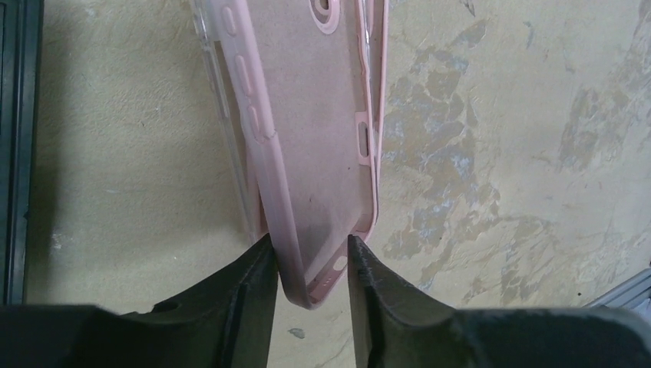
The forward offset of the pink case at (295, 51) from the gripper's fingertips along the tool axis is 4.2 centimetres.
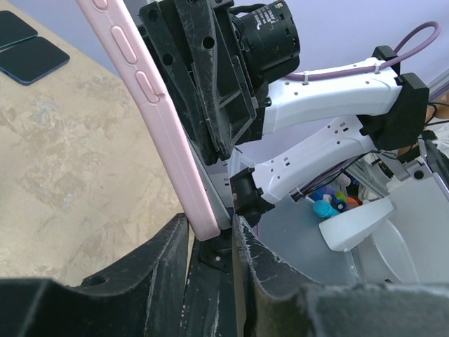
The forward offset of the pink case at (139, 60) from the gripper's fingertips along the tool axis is 1.0 centimetres.
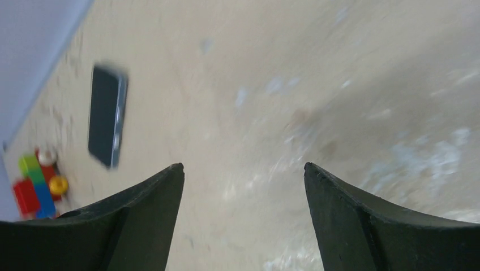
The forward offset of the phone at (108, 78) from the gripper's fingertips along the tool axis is 21.0 centimetres.
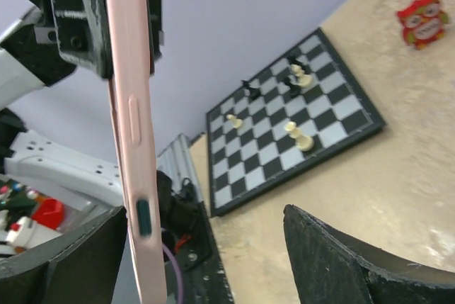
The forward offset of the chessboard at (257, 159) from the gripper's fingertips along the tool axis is 31.4 centimetres.
